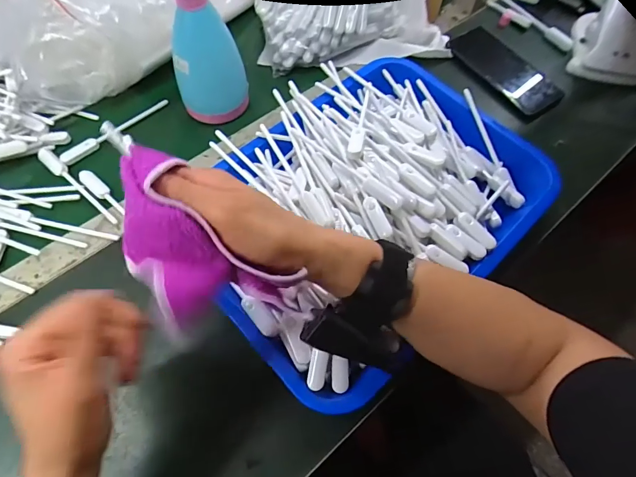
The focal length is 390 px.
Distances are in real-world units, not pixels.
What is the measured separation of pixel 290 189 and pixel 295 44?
0.242m

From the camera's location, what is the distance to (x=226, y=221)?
251mm

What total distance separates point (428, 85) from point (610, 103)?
0.270 meters

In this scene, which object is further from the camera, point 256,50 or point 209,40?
point 256,50

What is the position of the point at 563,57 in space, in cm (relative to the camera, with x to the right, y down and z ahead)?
(35.4, -26.2, 57.0)

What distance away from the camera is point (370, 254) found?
0.922 ft

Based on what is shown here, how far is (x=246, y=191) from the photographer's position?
26.6 cm

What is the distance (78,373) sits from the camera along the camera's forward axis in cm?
23.0

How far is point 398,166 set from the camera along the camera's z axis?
0.400 m

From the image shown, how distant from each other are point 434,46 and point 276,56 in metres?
0.222

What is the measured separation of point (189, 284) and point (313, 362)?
0.429 ft

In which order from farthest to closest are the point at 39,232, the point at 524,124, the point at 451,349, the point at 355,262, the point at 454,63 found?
1. the point at 454,63
2. the point at 524,124
3. the point at 39,232
4. the point at 451,349
5. the point at 355,262

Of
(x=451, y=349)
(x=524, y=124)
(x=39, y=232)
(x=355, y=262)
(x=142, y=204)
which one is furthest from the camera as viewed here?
(x=524, y=124)

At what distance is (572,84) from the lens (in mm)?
546

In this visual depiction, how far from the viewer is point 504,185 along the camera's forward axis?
417 mm

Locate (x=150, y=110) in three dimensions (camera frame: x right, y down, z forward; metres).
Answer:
(-0.214, -0.164, 0.503)

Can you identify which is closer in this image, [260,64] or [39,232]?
[39,232]

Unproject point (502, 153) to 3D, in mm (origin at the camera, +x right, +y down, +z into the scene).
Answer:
(211, -96, 450)

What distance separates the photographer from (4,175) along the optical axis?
1.534 feet

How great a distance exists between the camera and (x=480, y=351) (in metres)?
0.303

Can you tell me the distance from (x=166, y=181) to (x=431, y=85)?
1.169ft

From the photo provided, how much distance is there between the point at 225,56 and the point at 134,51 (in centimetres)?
11.5

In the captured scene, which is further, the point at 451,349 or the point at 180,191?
the point at 451,349
